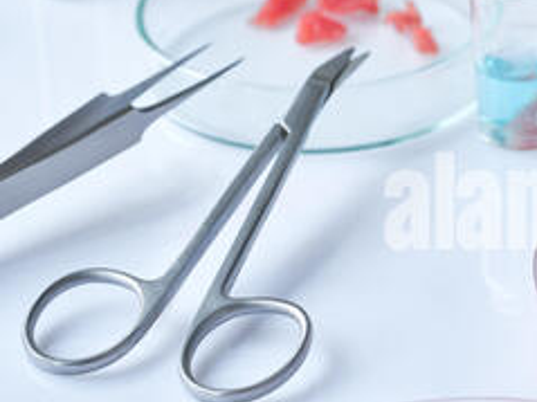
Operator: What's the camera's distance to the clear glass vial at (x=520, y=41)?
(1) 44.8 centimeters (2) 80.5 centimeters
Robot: 1
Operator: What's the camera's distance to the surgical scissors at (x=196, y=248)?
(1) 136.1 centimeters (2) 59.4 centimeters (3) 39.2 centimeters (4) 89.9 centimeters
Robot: 3
